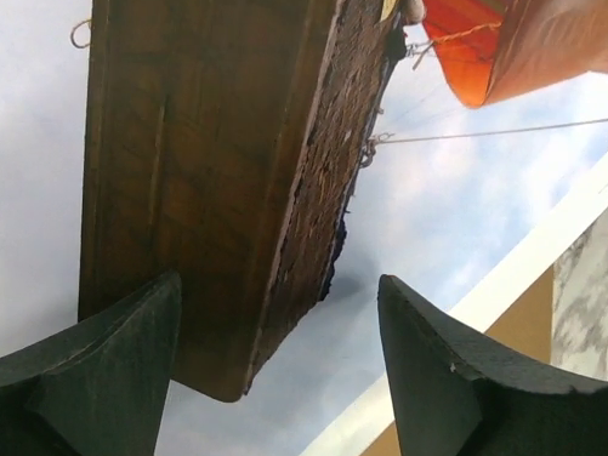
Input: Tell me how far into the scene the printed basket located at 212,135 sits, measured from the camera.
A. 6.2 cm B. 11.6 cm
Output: B.
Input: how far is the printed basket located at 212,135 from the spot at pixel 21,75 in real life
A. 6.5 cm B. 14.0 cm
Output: A.
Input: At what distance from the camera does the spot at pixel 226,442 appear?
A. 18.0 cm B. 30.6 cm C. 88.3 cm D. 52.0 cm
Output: A.
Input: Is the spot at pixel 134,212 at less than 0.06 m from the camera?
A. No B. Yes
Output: A.
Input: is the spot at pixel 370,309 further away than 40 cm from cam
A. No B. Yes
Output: A.
